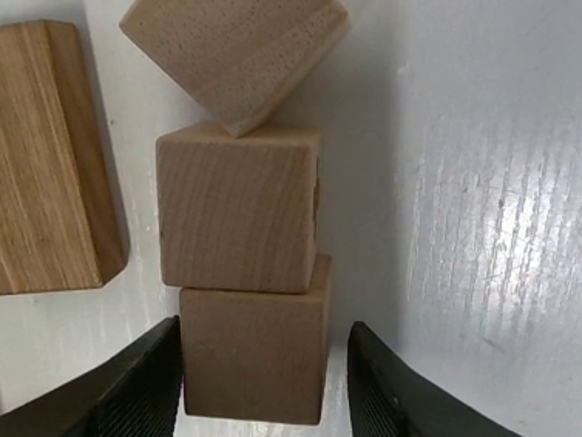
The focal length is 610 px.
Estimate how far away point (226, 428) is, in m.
0.165
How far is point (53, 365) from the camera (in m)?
0.166
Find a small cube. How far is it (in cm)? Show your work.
Location: (252, 346)
Edge pixels: (182, 339), (326, 339)
Span in pixels = 326 - 182 = 144 px
Actual span ~ 3.0 cm
Depth = focal length * actual span / span in pixels = 610 * 3.0 / 144 = 12.7 cm
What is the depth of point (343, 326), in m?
0.152
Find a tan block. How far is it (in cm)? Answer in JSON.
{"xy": [235, 17], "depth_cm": 10.5}
